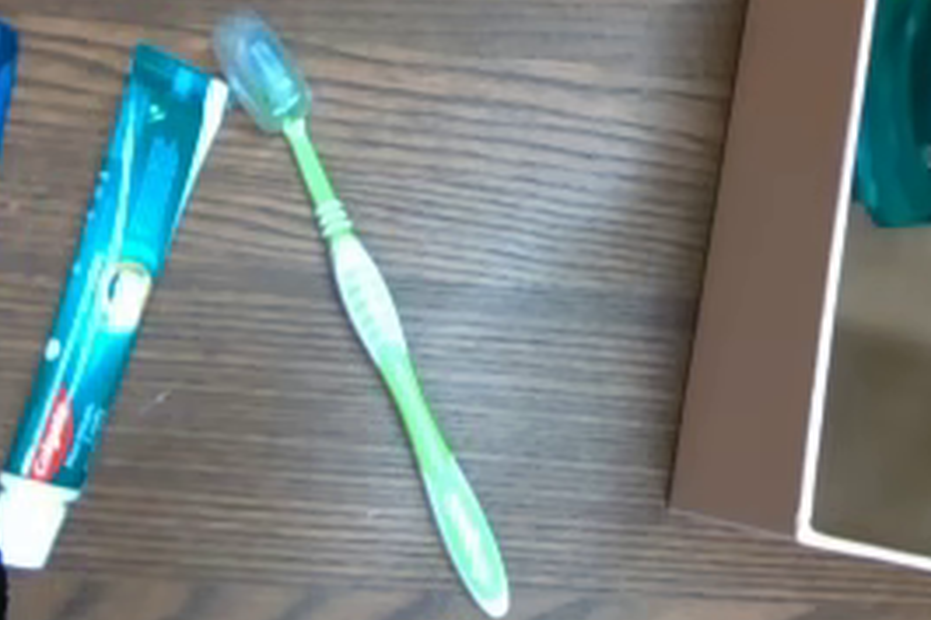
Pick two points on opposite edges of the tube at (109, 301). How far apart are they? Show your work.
Actual size ~ 14.3 cm
Edge pixels: (25, 567), (185, 63)
Apparent size = sqrt((185 - 25)**2 + (567 - 63)**2) = 529 px
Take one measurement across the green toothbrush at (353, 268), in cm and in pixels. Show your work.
Actual size ~ 18.4 cm
Edge pixels: (234, 14), (508, 598)
Apparent size = sqrt((508 - 234)**2 + (598 - 14)**2) = 645 px
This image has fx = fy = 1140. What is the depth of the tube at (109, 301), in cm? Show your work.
Distance = focal length * actual size / apparent size = 1140 * 14.3 / 529 = 30.8 cm
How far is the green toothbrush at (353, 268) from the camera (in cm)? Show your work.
Distance = focal length * actual size / apparent size = 1140 * 18.4 / 645 = 32.5 cm
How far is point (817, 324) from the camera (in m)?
0.259
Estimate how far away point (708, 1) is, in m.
0.381
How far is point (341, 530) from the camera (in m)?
0.326
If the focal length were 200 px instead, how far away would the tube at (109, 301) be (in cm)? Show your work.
Distance = focal length * actual size / apparent size = 200 * 14.3 / 529 = 5.4 cm
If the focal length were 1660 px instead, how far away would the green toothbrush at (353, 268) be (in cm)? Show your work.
Distance = focal length * actual size / apparent size = 1660 * 18.4 / 645 = 47.4 cm
